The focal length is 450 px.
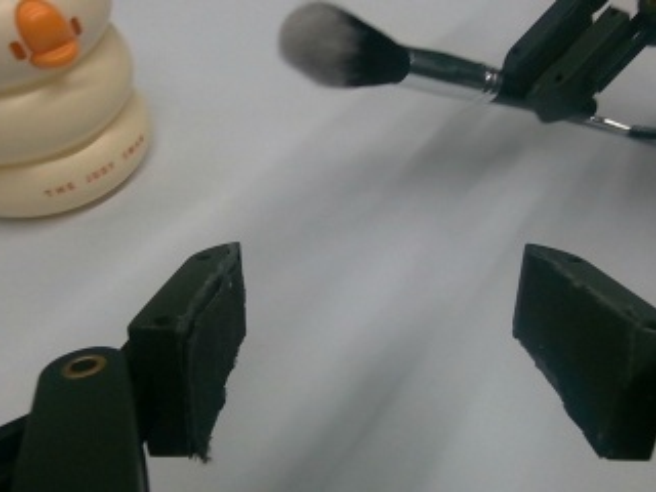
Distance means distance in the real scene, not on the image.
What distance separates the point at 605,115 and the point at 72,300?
335 millimetres

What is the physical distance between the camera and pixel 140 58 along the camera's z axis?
304mm

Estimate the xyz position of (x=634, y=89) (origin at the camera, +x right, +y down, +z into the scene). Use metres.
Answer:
(0.225, -0.115, 0.317)

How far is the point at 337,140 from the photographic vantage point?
26.3 centimetres

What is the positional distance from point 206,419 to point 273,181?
17.6 cm

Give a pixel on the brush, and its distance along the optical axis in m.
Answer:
(359, 56), 0.143 m

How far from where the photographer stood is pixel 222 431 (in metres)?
0.16

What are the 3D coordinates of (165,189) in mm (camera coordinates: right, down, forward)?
(-84, -29, 233)

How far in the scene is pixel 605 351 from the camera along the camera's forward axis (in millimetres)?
72

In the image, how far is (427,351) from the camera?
0.611 feet

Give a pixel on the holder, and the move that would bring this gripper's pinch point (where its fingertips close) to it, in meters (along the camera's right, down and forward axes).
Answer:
[31, 113], offset (-0.128, -0.059, 0.062)

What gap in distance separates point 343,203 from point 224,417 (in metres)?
0.12

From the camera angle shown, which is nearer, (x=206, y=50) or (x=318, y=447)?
(x=318, y=447)

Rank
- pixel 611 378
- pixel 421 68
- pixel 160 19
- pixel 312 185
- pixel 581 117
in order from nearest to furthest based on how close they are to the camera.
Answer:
pixel 611 378
pixel 421 68
pixel 581 117
pixel 312 185
pixel 160 19

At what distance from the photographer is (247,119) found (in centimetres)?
27.1

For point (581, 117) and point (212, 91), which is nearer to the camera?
point (581, 117)

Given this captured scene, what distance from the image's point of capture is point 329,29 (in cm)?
14.0

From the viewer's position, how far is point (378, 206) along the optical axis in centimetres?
23.4

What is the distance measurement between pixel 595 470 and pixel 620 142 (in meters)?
0.21
